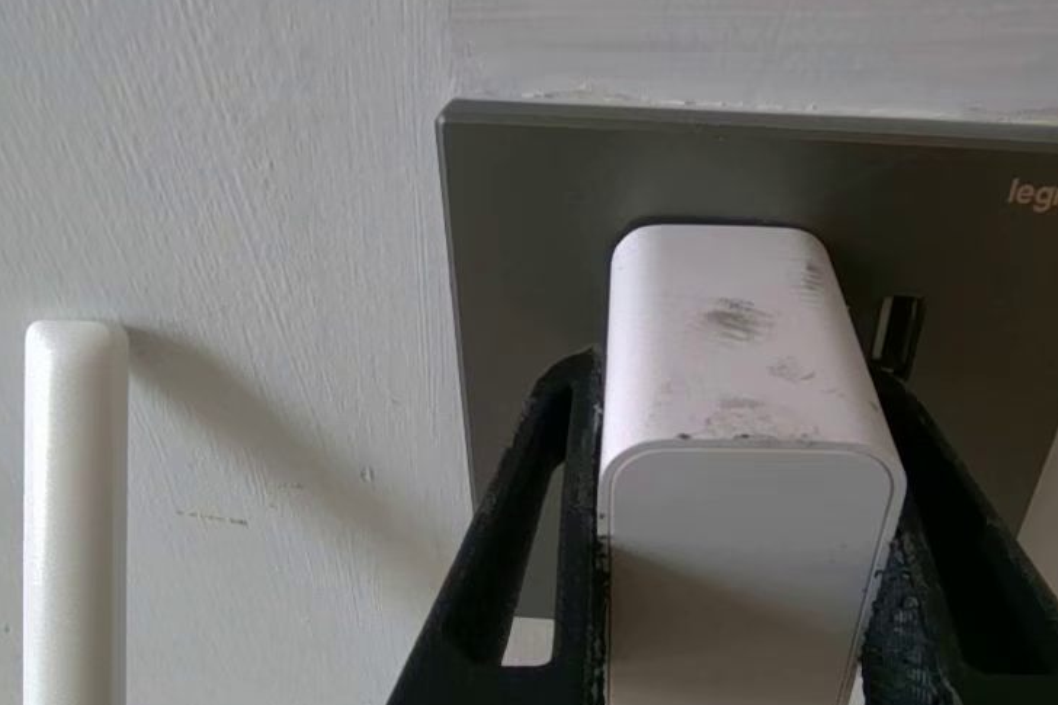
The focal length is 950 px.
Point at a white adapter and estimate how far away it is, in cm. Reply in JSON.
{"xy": [750, 468], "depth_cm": 9.1}
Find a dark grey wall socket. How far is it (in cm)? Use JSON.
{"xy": [970, 214], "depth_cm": 11.9}
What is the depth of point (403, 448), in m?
0.160
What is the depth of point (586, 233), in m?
0.124
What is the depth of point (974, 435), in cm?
14.0
